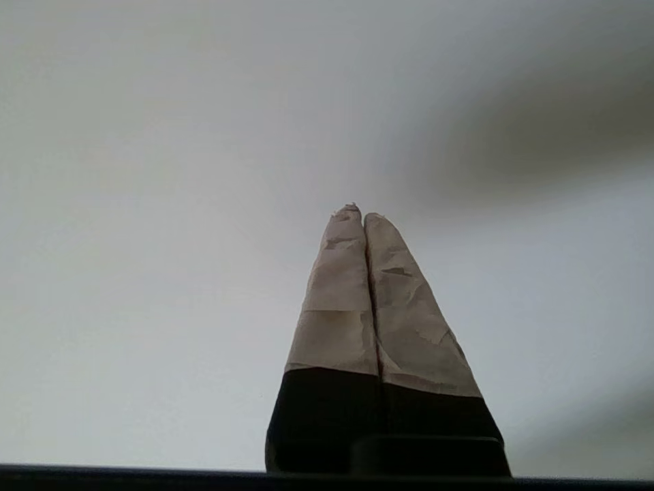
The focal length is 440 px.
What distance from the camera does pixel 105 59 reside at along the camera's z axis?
0.46 metres

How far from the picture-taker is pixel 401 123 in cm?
45.7

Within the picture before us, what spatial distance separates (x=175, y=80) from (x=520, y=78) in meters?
0.36

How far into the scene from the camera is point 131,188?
48.3 cm

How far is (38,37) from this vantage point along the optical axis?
0.44 metres

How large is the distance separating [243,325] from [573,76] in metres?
0.45

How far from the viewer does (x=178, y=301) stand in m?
0.51

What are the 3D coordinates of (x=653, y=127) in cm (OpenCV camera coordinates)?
(34.9, -12.7, 46.7)

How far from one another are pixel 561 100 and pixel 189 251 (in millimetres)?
435

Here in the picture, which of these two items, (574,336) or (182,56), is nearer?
(182,56)

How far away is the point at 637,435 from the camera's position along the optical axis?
0.57 meters

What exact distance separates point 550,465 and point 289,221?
0.47 m

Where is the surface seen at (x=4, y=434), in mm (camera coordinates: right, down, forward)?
(-423, 248, 556)

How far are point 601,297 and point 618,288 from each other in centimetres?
2.2

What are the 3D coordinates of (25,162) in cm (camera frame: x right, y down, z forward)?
(-33.2, -9.1, 47.0)

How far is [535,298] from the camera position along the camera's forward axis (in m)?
0.51

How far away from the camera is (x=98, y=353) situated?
0.53m

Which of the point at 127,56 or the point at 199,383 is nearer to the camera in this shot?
the point at 127,56

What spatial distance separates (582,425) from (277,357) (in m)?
0.40

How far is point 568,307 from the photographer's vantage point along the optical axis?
518 mm
